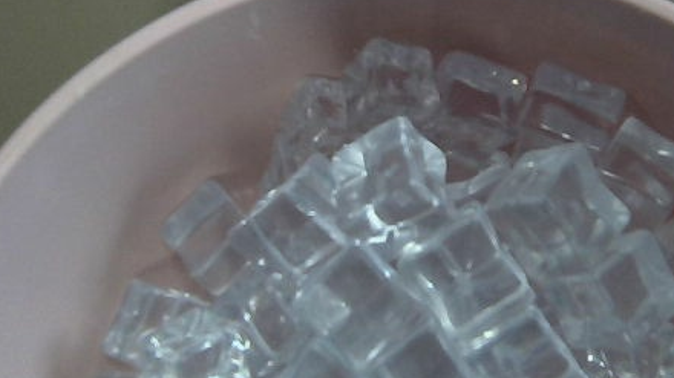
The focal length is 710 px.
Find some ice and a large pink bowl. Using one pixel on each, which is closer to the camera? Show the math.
Ice: pixel (647, 169), depth ≈ 17.1 cm
Large pink bowl: pixel (54, 227), depth ≈ 14.8 cm
Compare the depths: 14.8 < 17.1
Closer to the camera: large pink bowl
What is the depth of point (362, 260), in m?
0.166
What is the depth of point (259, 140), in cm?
18.1
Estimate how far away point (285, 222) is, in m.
0.171
